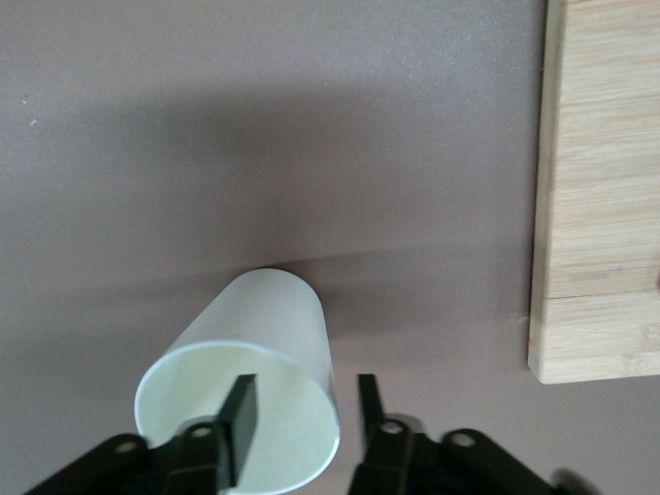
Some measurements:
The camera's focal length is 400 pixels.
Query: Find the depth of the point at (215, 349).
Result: 0.195 m.
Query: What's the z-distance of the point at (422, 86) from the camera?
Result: 0.175 m.
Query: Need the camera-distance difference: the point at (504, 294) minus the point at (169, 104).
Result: 0.032 m.
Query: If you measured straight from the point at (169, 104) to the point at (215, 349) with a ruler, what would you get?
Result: 0.117 m.
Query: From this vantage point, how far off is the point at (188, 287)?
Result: 0.212 m.
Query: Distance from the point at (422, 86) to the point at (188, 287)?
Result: 0.153 m.
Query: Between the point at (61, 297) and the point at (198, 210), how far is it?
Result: 0.095 m.
